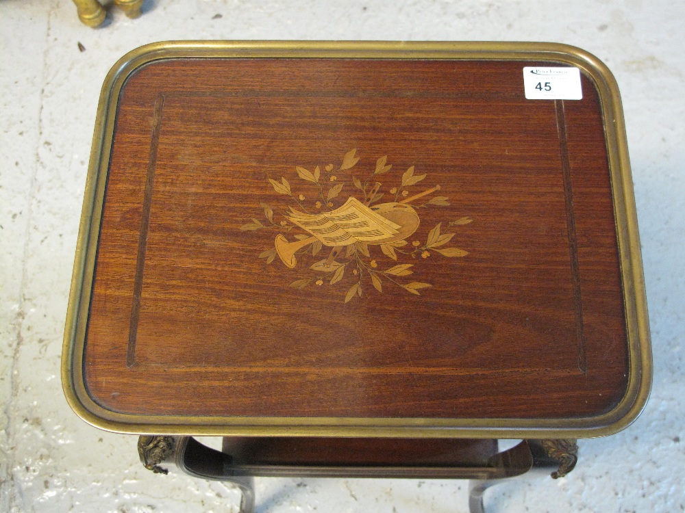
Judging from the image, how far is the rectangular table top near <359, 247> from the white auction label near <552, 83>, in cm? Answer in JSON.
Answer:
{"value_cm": 20.5}
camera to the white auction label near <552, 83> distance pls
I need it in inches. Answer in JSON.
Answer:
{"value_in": 28.3}
